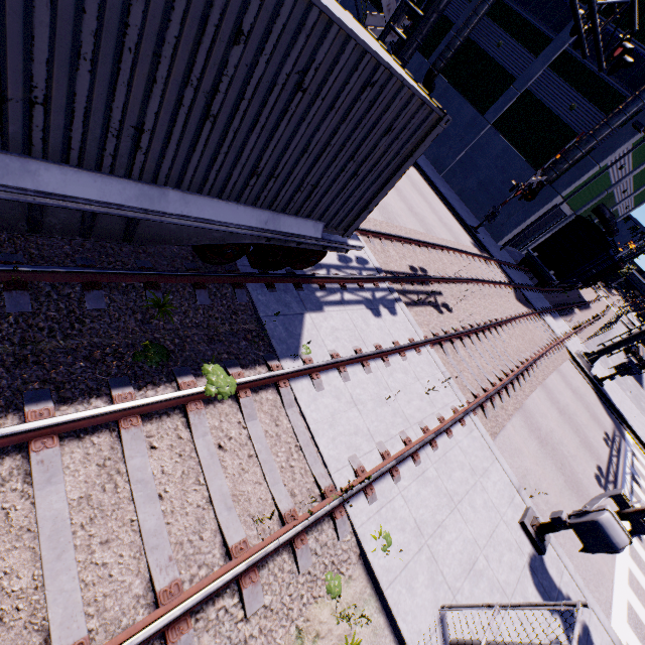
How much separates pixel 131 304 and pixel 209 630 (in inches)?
160

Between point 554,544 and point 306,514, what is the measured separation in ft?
22.3

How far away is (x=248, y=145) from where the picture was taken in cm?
397

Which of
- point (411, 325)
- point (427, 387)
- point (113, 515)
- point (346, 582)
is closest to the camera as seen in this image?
point (113, 515)

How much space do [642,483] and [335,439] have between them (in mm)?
17432

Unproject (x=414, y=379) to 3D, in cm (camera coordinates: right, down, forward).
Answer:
(227, 140, 793)

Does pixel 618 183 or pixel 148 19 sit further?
pixel 618 183

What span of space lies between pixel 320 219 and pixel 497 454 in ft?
23.7

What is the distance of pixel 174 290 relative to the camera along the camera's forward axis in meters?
5.31

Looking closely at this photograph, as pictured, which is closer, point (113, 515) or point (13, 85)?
point (13, 85)

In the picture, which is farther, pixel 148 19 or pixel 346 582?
pixel 346 582

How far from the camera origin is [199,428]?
4.25 metres

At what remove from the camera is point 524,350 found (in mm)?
14688

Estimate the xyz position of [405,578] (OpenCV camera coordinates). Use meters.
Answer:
(1.23, 3.81, 4.79)

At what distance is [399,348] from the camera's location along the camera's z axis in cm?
796

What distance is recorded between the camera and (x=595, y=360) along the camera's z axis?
19.3 meters

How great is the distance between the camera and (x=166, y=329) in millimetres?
4953

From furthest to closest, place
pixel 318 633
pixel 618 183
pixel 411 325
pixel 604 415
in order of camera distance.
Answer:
1. pixel 618 183
2. pixel 604 415
3. pixel 411 325
4. pixel 318 633

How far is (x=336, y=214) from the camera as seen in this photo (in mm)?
5930

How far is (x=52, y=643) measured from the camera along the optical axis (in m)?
2.60

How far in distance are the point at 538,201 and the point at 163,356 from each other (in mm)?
27833

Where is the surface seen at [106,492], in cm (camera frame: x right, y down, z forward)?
(-229, 180, 341)

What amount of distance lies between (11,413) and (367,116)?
17.8ft
